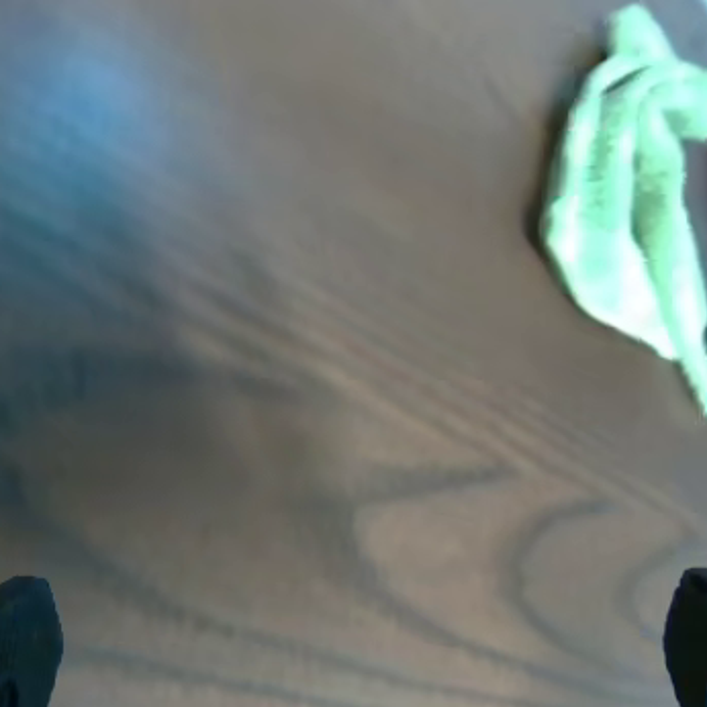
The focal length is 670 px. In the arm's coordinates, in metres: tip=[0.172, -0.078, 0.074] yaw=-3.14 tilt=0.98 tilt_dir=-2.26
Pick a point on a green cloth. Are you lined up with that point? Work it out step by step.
Green cloth: pixel (632, 195)
Where the gripper would land if lowered vertically: (89, 571)
Gap right in the image ~ 0.293 m
Gap up in the image ~ 0.204 m
Image right, in the arm's axes = (cos(yaw), sin(yaw)) = (cos(-3.14), sin(-3.14)) = (-1.000, -0.002)
Image up, in the arm's axes = (-sin(yaw), cos(yaw)) = (0.002, -1.000)
Move = gap right * image right + gap up * image up = 0.293 * (-1.000, -0.002) + 0.204 * (0.002, -1.000) = (-0.293, -0.205) m
Target = tip + move = (0.172, -0.078) + (-0.293, -0.205) = (-0.121, -0.283) m
Length of the move = sqrt((-0.293)**2 + (-0.205)**2) = 0.358 m
Lined up (within 0.02 m)? 0.358 >= 0.02, so no
